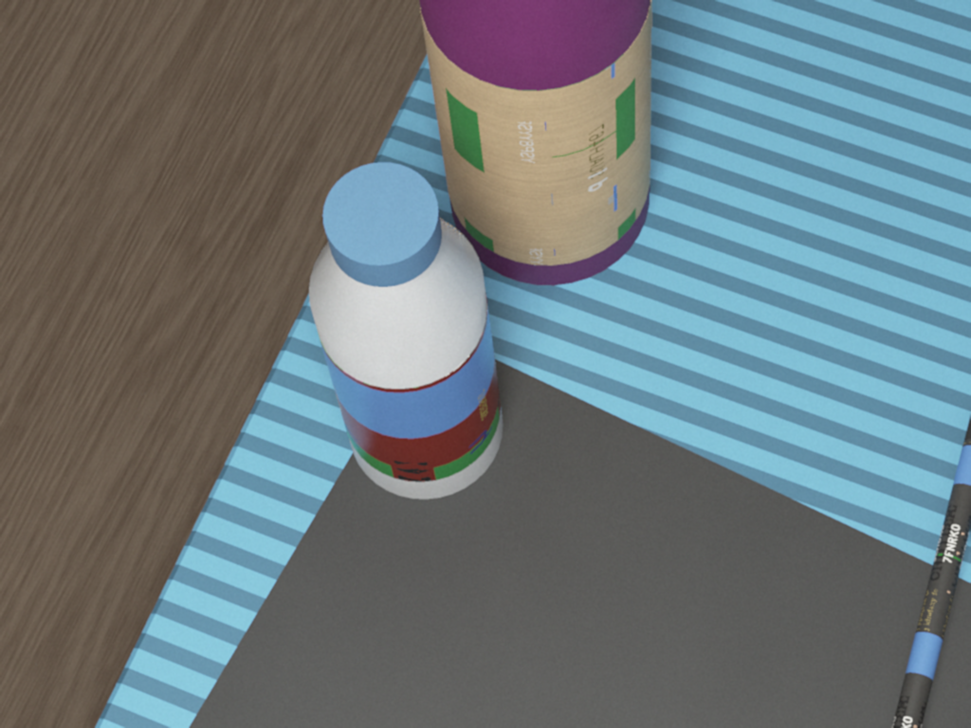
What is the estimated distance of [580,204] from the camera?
2.379 feet

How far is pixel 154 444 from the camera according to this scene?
1759 mm

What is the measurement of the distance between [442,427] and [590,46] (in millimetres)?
122

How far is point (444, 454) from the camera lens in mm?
715

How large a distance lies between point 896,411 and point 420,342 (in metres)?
0.178

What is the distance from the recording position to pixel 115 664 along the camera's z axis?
1.692 m

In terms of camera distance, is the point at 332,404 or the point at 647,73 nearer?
the point at 647,73

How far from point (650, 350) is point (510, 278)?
5.2 centimetres

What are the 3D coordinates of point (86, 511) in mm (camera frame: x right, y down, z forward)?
(-289, 107, 1740)

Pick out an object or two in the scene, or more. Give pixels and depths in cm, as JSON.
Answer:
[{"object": "bottle", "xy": [406, 335], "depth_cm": 64.4}]

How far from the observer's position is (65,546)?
1730 mm

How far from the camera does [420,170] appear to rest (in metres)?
0.793

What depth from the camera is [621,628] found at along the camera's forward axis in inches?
28.52

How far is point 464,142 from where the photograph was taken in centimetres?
70.6

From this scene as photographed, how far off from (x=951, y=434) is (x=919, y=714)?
0.093 m

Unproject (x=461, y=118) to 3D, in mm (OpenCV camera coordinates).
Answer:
(-7, -71, 692)

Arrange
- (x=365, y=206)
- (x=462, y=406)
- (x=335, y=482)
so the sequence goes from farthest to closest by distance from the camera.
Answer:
(x=335, y=482)
(x=462, y=406)
(x=365, y=206)

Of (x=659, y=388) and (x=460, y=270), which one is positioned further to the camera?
(x=659, y=388)
